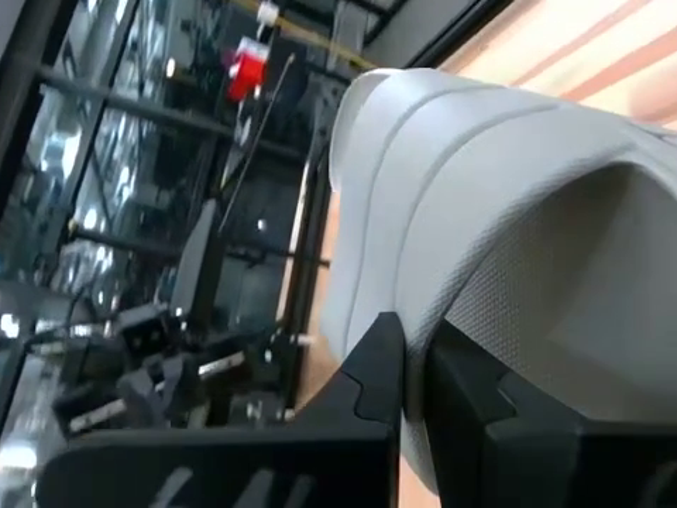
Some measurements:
Where along the depth axis is the point at [557, 326], counting from the camera?
Answer: 0.12 m
Depth to the point at [224, 366], please.
Answer: 0.52 m
How much distance separates the camera from the point at [171, 112]?
Answer: 3.56 m
Between the point at [4, 487] and the point at [374, 412], which is further from where the shot was taken?
Answer: the point at [4, 487]
What's the distance to the point at [88, 57] from the camera position?
Answer: 3.43 m
how far away is the point at [26, 30] from the camera in this shot
Answer: 3.29 m
Please estimate how far the point at [374, 412] lies from the point at [4, 487].
Answer: 3.85 m
Length of the straight line joining the point at [26, 30] and the point at [88, 57]?
Answer: 0.38 m
